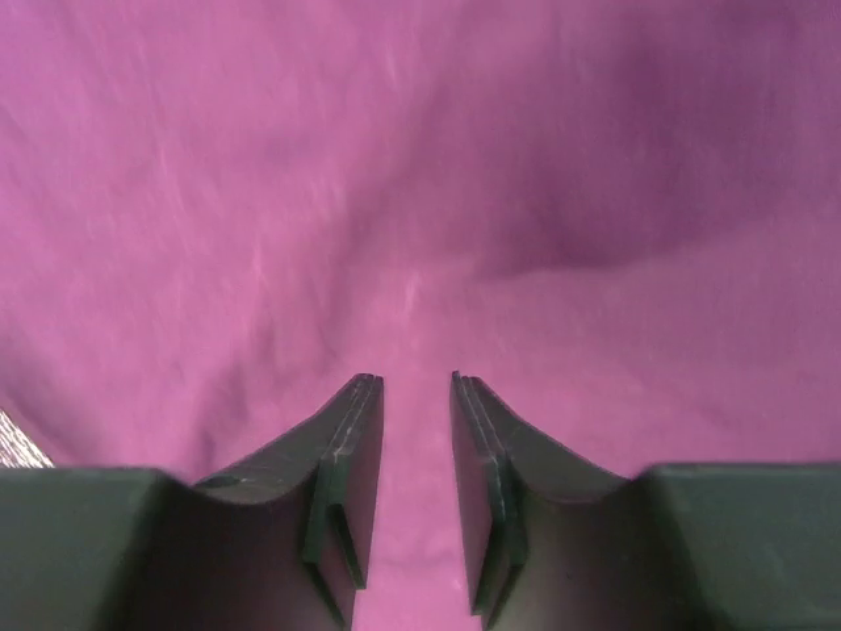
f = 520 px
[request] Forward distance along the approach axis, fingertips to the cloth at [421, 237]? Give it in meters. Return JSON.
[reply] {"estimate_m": 0.045}
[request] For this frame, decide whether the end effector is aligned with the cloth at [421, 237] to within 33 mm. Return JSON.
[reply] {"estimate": true}
